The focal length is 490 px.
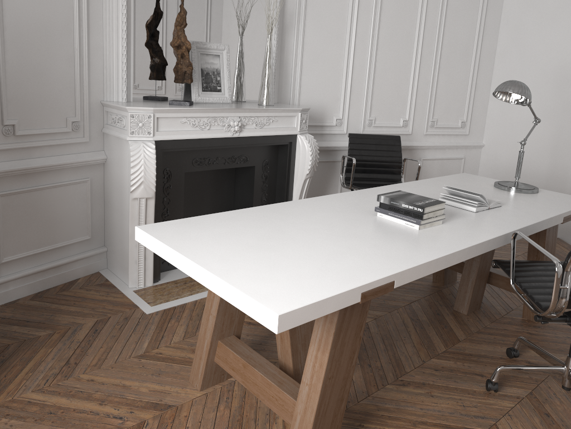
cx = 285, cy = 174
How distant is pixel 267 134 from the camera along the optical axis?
3.59 m

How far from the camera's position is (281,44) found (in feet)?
13.4

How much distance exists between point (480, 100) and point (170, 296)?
380 cm

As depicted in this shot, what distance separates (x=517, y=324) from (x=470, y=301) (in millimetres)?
296

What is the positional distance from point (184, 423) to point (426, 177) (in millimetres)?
3709

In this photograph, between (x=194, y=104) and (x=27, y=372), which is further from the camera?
(x=194, y=104)

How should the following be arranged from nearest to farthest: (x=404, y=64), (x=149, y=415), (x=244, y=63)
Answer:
(x=149, y=415), (x=244, y=63), (x=404, y=64)

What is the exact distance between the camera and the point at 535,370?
227 cm

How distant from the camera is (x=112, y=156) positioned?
3.16 m

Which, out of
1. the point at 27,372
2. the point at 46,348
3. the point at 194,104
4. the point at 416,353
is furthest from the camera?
the point at 194,104

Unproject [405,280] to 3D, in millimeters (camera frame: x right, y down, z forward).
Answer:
(429, 379, 1760)

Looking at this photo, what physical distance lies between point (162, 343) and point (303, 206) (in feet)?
3.32

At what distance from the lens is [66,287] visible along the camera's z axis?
10.1ft

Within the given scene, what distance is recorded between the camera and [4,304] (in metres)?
2.82

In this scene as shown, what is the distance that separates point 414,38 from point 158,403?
3816mm

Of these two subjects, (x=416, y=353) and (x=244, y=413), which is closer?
(x=244, y=413)

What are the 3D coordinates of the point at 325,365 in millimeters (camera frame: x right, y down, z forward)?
(136, 651, 1682)

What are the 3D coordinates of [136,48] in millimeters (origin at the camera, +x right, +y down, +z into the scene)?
(-976, -820, 3226)

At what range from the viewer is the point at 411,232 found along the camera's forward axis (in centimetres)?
218

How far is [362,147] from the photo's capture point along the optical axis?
4.26 metres

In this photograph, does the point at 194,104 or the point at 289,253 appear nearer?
the point at 289,253

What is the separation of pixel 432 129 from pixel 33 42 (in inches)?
144

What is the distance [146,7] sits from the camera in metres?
3.22
